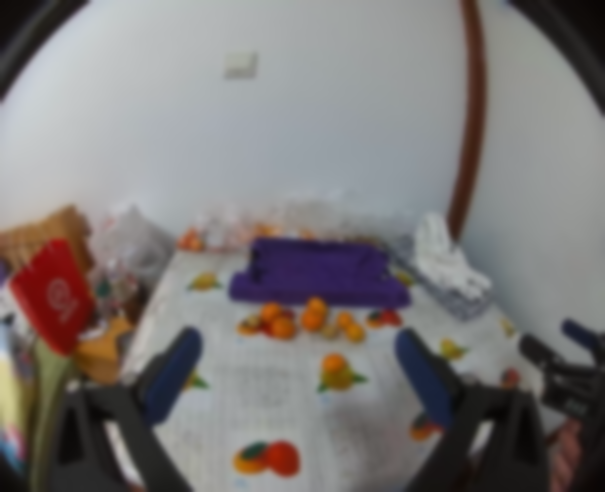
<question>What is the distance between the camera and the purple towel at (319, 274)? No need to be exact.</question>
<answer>Around 548 mm.</answer>
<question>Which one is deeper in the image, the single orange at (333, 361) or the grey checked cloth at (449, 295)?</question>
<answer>The grey checked cloth is the more distant one.</answer>
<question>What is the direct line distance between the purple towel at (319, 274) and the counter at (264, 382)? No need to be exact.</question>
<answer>~296 mm</answer>
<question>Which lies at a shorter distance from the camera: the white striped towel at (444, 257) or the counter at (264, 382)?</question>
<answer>The counter is nearer.</answer>
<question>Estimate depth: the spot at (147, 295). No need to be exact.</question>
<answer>586 mm, roughly.</answer>
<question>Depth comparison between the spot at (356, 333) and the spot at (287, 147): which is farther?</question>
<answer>I think the spot at (287, 147).</answer>
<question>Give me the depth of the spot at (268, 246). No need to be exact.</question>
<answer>Maybe 609 mm.</answer>
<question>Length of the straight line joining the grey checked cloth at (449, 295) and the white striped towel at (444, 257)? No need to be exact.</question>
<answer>About 100 mm, straight-line.</answer>
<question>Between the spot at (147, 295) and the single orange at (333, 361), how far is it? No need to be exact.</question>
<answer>approx 569 mm</answer>
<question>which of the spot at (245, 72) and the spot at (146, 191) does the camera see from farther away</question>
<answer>The spot at (146, 191) is deeper.</answer>
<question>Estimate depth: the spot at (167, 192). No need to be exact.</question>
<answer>About 615 mm.</answer>
